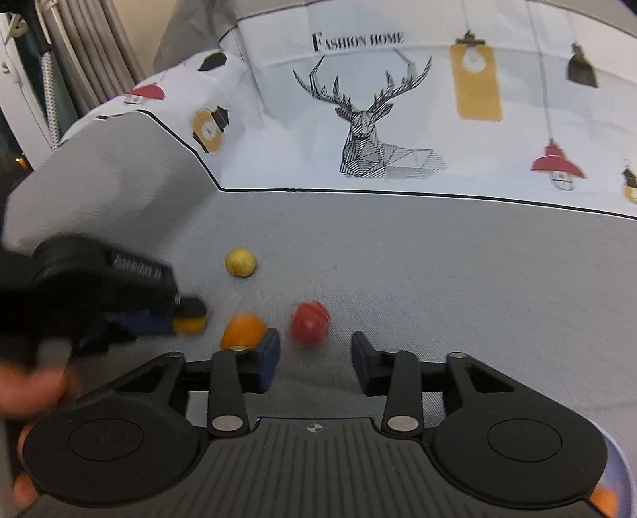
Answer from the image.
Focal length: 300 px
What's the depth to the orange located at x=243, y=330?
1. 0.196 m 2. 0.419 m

1

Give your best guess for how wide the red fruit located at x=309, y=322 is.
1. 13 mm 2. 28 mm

2

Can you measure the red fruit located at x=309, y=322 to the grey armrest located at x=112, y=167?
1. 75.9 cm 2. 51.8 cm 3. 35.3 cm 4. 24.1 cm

4

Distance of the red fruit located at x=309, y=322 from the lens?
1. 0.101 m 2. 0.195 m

2

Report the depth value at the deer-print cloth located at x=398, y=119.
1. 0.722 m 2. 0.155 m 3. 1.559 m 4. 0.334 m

4

